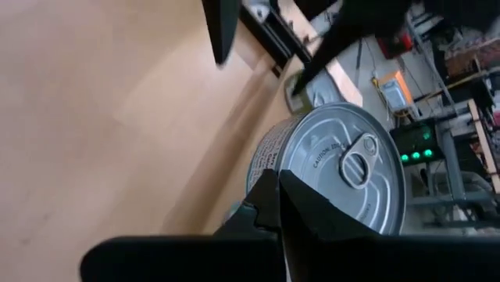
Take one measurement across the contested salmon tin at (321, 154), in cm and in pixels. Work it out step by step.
Real span ≈ 8.0 cm
Edge pixels: (264, 136), (404, 180)
Apparent span = √((404 − 264)² + (180 − 136)²) = 147 px
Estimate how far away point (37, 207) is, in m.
0.169
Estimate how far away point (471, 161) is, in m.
2.630
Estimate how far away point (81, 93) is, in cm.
20.7
